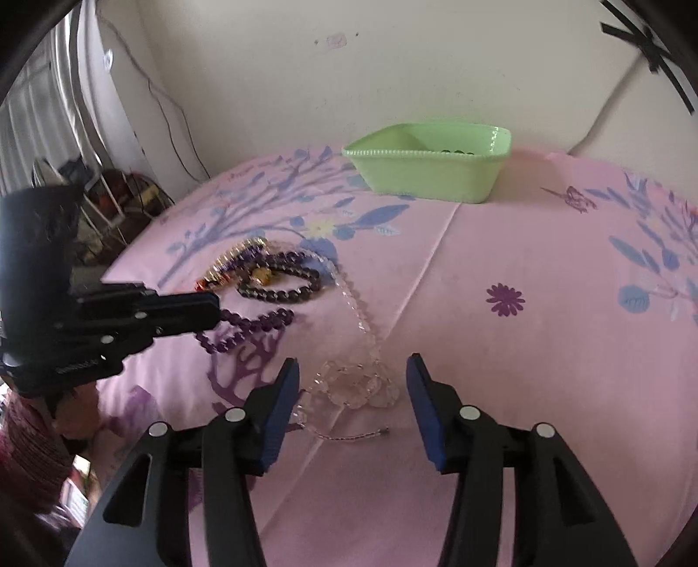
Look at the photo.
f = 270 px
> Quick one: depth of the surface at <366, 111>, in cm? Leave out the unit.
37.5
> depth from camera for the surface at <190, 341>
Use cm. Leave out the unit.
18.9
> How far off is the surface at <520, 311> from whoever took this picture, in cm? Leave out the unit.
13.6
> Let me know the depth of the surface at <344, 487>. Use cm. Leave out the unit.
10.0
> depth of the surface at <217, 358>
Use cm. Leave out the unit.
17.1
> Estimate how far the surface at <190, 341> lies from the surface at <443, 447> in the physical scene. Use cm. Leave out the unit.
20.1
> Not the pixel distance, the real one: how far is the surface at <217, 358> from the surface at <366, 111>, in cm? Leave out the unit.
43.2
